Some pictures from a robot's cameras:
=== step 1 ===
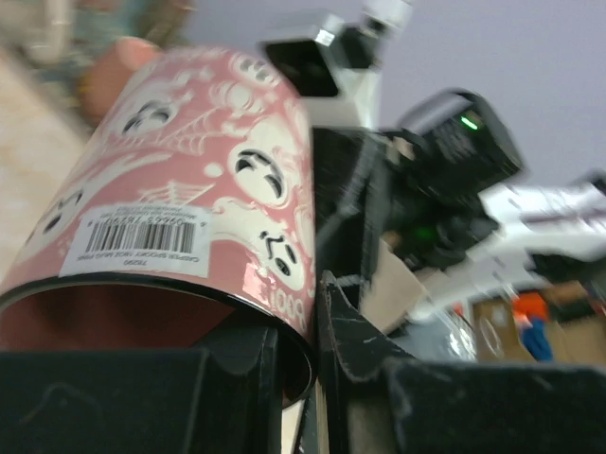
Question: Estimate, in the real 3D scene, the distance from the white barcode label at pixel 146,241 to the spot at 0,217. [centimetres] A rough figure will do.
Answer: 40 cm

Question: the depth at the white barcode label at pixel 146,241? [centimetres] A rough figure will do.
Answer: 9 cm

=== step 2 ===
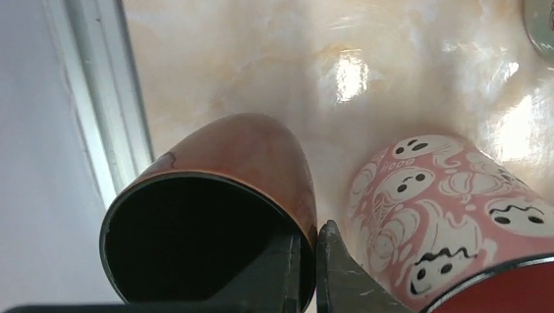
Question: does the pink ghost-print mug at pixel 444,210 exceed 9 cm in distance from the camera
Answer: Yes

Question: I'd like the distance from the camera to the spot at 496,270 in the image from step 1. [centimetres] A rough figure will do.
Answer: 51 cm

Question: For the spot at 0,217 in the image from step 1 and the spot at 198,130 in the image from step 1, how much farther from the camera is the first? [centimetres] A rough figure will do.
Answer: 28 cm

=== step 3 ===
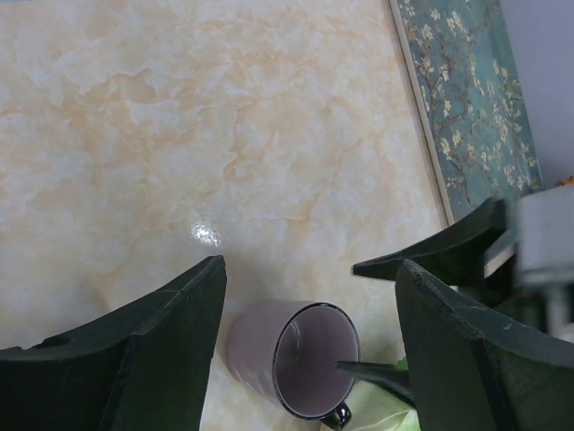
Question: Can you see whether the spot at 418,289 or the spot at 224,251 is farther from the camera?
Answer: The spot at 224,251

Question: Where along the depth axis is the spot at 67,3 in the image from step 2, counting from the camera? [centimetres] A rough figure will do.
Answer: 20 cm

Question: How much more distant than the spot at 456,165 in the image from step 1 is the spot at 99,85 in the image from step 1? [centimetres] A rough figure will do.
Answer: 21 cm

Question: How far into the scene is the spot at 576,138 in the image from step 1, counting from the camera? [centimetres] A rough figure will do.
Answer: 72 cm

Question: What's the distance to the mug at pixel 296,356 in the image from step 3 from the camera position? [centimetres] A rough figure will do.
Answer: 40 cm

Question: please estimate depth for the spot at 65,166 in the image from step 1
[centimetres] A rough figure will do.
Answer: 46 cm

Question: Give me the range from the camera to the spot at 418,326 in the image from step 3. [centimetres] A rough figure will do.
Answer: 12 cm

